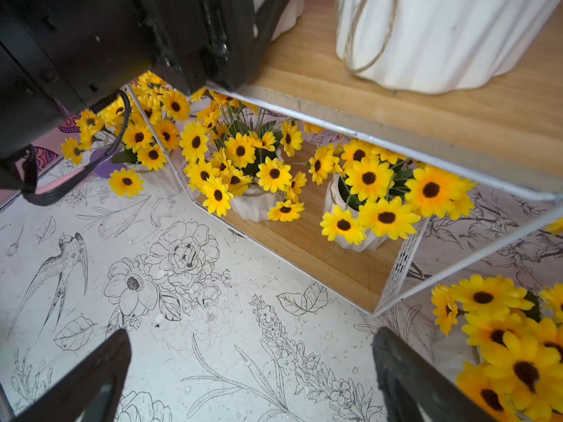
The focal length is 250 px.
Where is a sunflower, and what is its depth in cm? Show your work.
Position in the image: (338, 224)
Opposite edges: (327, 212), (355, 244)
Size in the image = √((355 - 327)² + (244 - 212)²) = 43 px
True size ≈ 3.6 cm
Depth = focal length × true size / size in the image = 250 × 3.6 / 43 = 20.9 cm
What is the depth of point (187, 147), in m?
0.257
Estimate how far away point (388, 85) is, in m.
0.126
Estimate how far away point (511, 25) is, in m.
0.090
